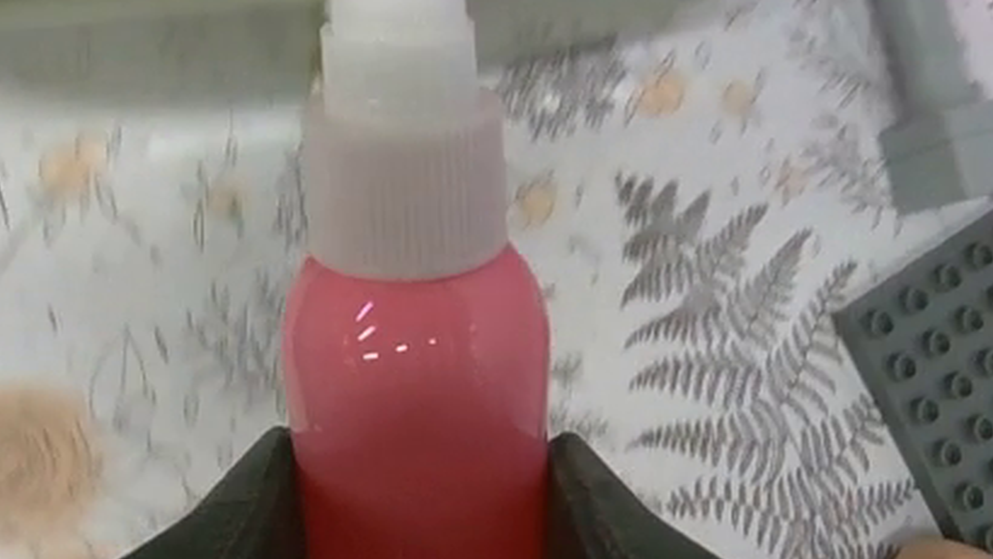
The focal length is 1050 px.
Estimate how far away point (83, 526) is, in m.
0.272
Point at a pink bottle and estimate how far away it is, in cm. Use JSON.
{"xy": [417, 325], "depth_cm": 11.1}
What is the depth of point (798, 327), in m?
0.337
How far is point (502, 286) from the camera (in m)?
0.115
